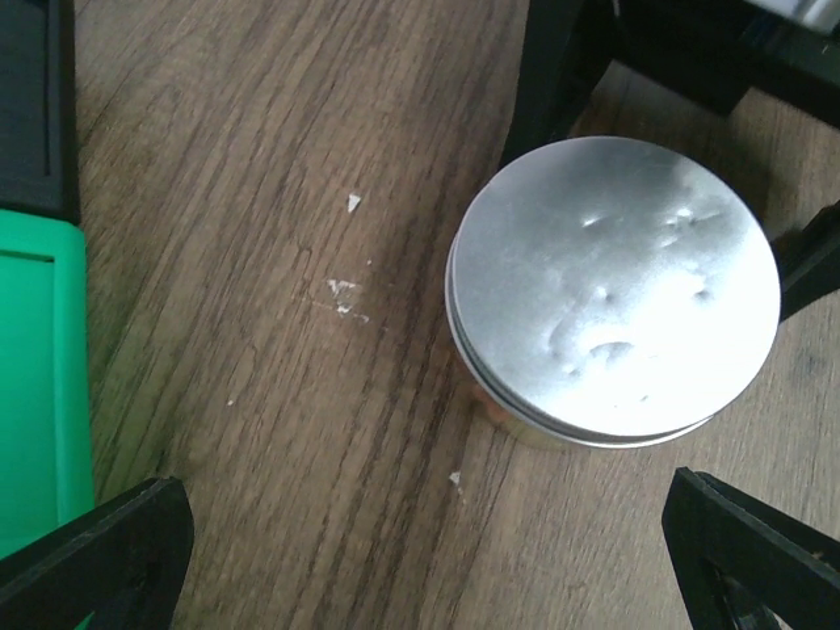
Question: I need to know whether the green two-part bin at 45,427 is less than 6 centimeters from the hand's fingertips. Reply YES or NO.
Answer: NO

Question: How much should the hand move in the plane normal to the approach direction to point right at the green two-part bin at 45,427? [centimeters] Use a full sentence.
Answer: To center the green two-part bin at 45,427 on the tool axis, the gripper moves 11.7 centimeters left and 2.4 centimeters down.

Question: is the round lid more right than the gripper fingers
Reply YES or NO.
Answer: YES

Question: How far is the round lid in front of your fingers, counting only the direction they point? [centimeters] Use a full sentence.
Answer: The forward distance from the fingertips along the tool axis to the round lid is 4.8 centimeters.

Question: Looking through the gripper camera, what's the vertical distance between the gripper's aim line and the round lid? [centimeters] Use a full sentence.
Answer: In the tool frame, the up-or-down offset from the tool line to the round lid is 2.7 centimeters up.

